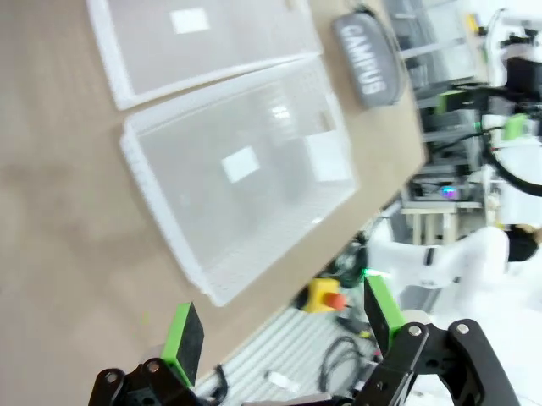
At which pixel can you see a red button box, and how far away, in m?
[326, 298], 0.649 m

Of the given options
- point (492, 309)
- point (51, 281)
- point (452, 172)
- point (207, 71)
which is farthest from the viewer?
point (452, 172)

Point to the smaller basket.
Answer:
[111,68]

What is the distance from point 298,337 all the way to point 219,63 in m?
0.603

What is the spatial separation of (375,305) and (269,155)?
34.9cm

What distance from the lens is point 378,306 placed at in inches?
4.52

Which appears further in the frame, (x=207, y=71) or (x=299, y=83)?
(x=299, y=83)

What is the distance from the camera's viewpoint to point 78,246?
0.280 metres

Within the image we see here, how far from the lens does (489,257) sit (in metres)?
0.568

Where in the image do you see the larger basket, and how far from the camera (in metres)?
(170,220), 0.278 metres

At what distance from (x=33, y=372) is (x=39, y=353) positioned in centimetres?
2.8

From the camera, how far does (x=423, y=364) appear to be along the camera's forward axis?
0.088 meters

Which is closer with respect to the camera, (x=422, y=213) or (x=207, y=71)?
(x=207, y=71)

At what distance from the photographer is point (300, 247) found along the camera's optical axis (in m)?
0.495

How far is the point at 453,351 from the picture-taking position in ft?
0.283

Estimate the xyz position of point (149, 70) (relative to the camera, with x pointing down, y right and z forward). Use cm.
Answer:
(-16.3, -14.4, 32.0)

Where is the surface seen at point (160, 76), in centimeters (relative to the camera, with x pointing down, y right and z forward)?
(-15.7, -13.2, 32.9)

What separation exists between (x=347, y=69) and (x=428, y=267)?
0.502 meters

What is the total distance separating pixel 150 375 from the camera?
8.9cm

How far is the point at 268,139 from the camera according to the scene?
1.451ft
